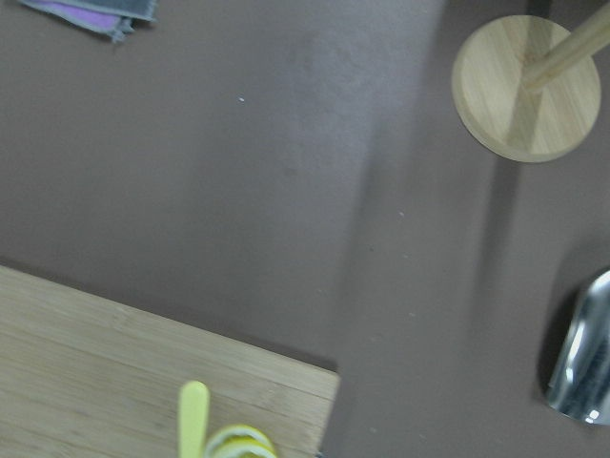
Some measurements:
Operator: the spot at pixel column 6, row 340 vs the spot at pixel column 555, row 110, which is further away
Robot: The spot at pixel column 555, row 110
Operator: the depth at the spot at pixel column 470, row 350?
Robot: 392 mm
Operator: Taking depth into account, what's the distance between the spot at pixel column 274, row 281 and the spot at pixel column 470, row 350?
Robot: 185 mm
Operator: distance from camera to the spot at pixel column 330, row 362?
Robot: 379 mm
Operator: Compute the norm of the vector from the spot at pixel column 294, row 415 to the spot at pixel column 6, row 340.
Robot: 233 mm
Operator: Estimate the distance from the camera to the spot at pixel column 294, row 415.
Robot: 353 mm
